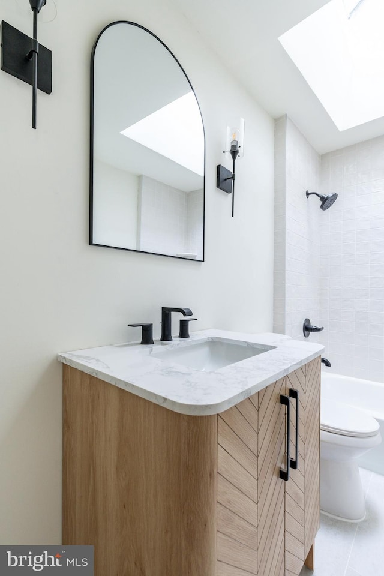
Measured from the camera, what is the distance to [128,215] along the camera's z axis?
1128mm

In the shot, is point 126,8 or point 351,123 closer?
point 126,8

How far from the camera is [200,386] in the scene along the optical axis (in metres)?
0.66

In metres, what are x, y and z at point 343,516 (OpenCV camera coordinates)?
(0.79, 1.18, 1.48)

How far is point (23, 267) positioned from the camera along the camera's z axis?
0.86 metres

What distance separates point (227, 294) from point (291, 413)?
2.75 feet

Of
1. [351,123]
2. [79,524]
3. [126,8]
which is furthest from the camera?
[351,123]

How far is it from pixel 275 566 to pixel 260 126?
2.30 m

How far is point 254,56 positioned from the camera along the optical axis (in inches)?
63.7

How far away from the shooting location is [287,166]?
2160mm

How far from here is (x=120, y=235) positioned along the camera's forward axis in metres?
1.10

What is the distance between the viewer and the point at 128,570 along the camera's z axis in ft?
2.30

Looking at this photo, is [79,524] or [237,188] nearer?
[79,524]

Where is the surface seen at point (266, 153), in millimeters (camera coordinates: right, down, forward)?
(534, -971, 2062)

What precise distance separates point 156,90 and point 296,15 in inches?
32.7

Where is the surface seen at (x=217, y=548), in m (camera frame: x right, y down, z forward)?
(0.05, 0.54, 0.60)

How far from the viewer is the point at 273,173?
7.08 feet

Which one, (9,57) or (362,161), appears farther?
(362,161)

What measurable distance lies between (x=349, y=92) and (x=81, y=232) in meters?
2.41

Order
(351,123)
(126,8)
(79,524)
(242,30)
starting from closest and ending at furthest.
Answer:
(79,524)
(126,8)
(242,30)
(351,123)

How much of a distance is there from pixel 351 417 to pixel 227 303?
0.97 metres

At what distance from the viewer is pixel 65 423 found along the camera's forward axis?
93cm

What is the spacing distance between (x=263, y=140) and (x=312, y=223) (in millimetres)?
967
